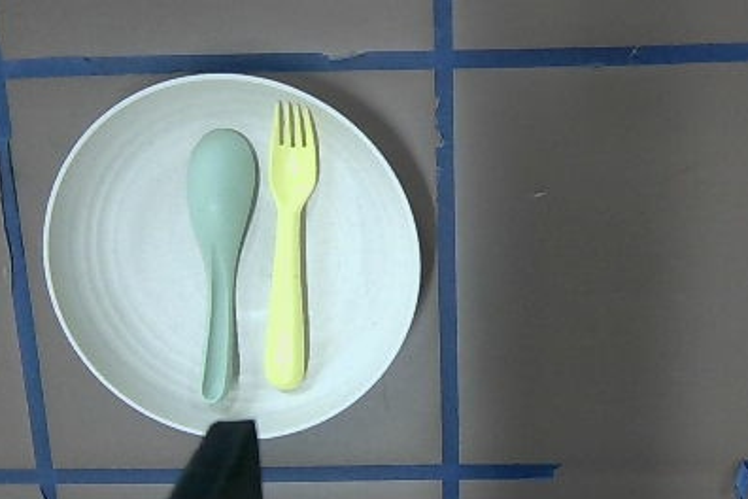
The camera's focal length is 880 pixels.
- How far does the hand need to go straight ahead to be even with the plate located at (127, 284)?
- 32.1 cm
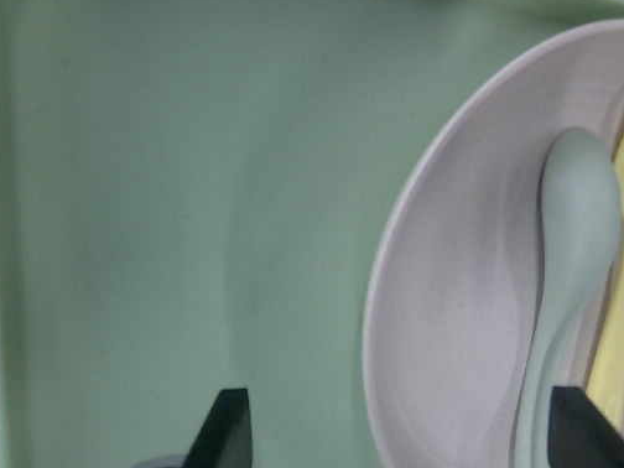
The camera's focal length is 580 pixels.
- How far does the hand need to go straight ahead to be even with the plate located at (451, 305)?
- 5.5 cm
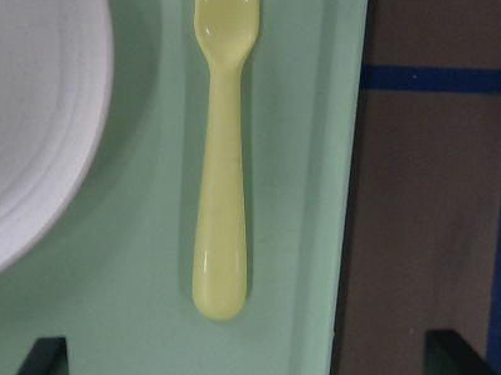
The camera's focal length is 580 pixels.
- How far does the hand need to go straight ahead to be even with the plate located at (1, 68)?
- 8.3 cm
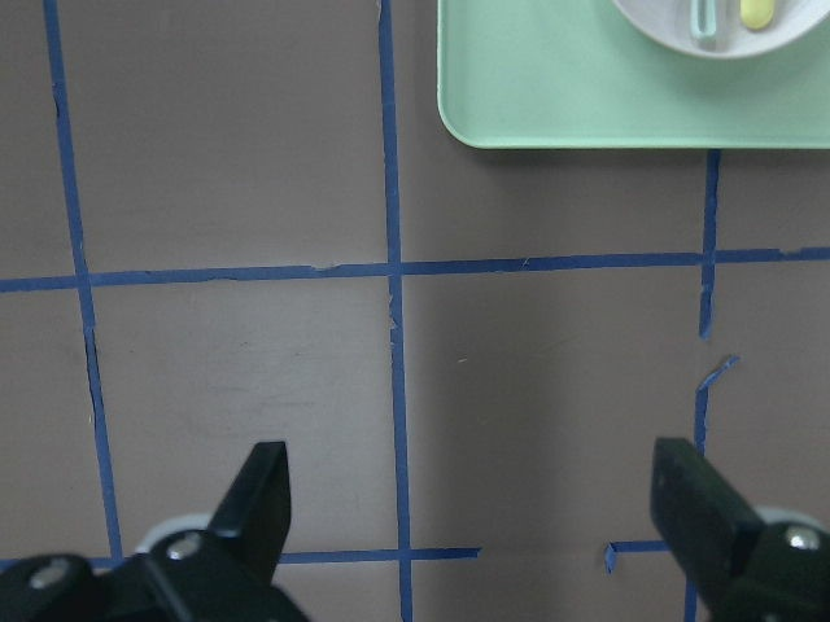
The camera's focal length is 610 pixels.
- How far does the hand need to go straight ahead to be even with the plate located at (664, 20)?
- 31.7 cm
